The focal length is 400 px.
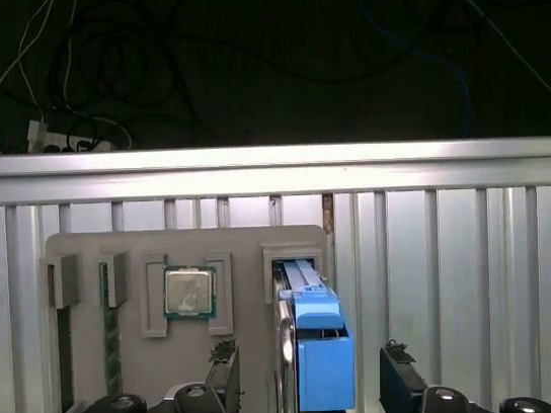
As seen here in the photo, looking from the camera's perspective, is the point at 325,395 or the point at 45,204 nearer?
the point at 325,395

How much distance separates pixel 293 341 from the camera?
5.97 inches

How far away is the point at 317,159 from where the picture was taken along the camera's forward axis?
30.2 centimetres

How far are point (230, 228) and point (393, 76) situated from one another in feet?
3.22

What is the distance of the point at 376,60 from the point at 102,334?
3.479 ft

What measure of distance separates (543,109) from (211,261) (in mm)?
1226

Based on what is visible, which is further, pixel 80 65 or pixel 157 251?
pixel 80 65

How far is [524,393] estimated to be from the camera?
0.31 meters

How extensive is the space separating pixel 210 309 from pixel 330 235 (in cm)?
10.5

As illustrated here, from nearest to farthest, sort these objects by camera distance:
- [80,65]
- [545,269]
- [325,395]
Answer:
[325,395], [545,269], [80,65]

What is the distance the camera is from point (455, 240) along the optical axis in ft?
1.01

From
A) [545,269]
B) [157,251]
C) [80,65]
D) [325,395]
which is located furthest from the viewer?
[80,65]

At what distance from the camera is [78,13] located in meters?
1.10

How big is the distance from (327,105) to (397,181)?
854 millimetres

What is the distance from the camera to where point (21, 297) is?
298 mm

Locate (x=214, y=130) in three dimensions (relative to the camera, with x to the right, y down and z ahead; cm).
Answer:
(-17.0, -21.1, 110.9)

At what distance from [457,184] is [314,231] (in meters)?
0.12

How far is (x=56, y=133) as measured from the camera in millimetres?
1106

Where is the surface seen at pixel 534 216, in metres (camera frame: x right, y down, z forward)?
(0.201, 0.008, 0.308)

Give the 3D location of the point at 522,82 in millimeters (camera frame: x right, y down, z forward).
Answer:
(707, -355, 1136)

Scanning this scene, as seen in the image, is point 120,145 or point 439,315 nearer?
point 439,315

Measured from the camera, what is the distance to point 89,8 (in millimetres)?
1100

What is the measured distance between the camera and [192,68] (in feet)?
3.62
